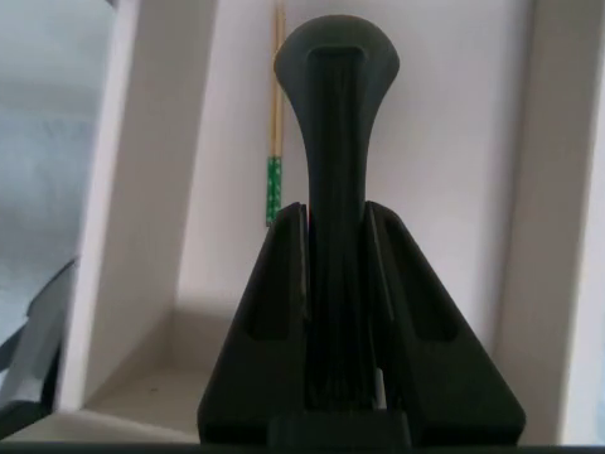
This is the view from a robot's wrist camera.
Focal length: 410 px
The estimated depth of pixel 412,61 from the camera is 0.39 m.
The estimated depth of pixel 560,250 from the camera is 0.28 m.
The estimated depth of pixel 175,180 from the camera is 0.41 m.
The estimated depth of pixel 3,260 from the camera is 0.91 m.
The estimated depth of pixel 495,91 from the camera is 0.38 m.
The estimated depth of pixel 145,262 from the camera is 0.37 m.
